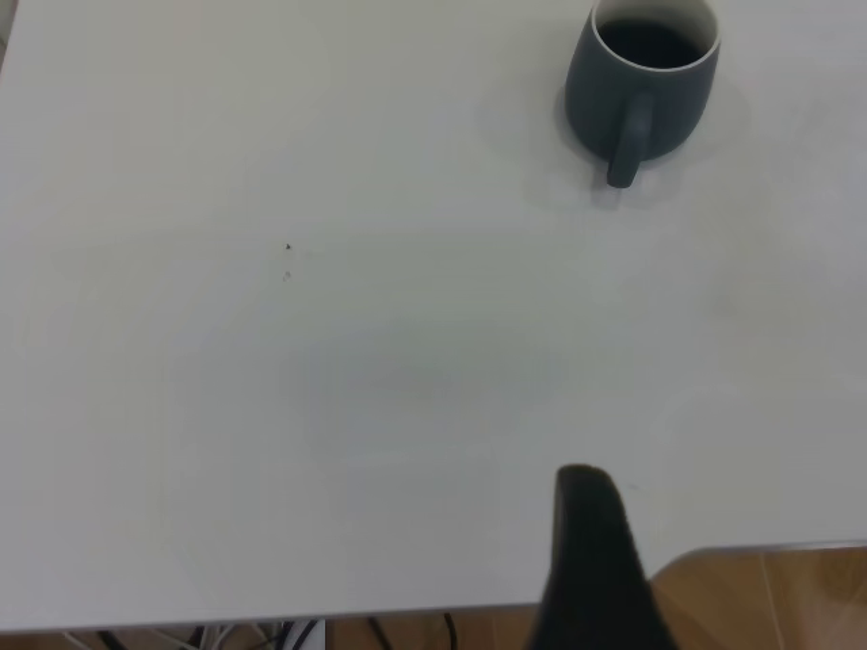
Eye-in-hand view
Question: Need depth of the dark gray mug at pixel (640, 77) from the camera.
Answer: That's 50.3 cm.

